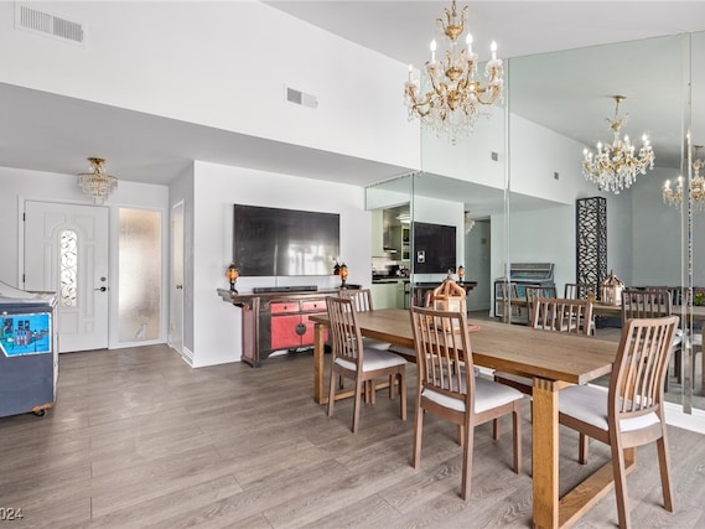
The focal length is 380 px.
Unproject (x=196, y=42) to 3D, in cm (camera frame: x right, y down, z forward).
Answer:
(-136, -192, 329)

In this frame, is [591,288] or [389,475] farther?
[591,288]

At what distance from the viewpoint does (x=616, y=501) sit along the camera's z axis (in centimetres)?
191

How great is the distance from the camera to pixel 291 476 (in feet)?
7.26

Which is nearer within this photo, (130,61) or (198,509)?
(198,509)

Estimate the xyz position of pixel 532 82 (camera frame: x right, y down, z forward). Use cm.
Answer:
(196, -199, 418)

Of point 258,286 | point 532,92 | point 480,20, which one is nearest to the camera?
point 480,20

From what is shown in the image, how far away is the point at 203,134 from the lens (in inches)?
141

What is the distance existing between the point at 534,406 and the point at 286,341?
344 centimetres

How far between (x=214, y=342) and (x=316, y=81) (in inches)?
129

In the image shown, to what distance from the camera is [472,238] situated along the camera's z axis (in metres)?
5.00

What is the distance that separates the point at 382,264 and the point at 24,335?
626 cm

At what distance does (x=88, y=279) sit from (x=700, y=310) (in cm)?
680

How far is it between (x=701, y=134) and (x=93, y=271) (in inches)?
272

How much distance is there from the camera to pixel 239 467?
7.56 ft

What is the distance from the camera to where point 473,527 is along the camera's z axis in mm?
1794

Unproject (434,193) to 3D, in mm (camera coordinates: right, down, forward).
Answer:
(1145, -993, 5366)

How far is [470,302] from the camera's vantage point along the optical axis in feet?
13.8

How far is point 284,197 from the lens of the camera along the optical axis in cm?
530

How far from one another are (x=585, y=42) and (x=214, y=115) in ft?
11.8

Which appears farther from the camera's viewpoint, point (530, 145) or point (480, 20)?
point (530, 145)

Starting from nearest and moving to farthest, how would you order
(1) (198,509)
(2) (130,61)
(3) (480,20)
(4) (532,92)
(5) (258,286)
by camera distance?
(1) (198,509) < (2) (130,61) < (3) (480,20) < (4) (532,92) < (5) (258,286)

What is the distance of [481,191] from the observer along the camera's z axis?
16.0ft
